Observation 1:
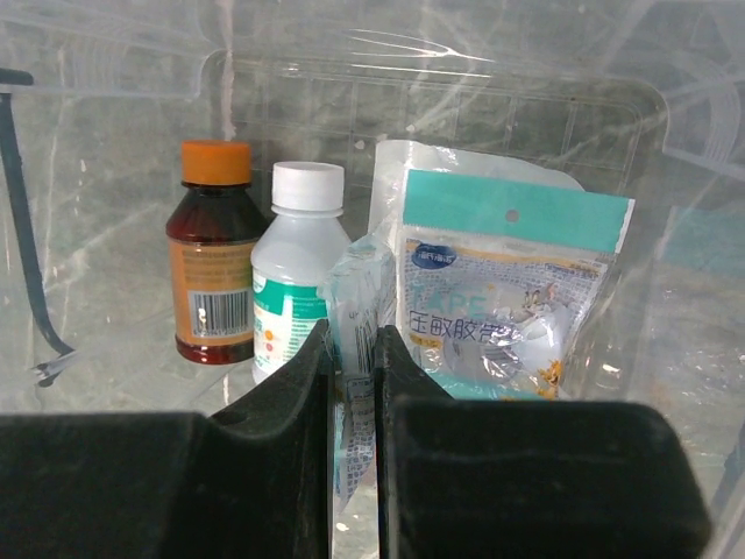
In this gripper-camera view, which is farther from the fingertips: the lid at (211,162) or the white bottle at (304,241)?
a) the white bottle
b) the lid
b) the lid
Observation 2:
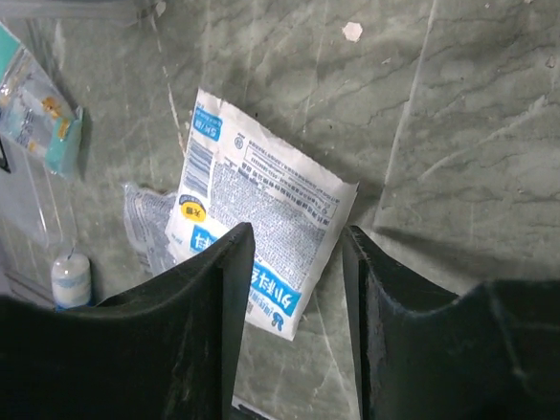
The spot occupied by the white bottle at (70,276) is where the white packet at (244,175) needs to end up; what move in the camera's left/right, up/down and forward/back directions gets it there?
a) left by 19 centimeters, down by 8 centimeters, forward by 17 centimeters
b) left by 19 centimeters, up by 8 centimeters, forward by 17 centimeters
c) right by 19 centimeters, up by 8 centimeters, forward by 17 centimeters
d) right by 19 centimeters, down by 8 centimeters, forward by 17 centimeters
a) left by 19 centimeters, down by 8 centimeters, forward by 17 centimeters
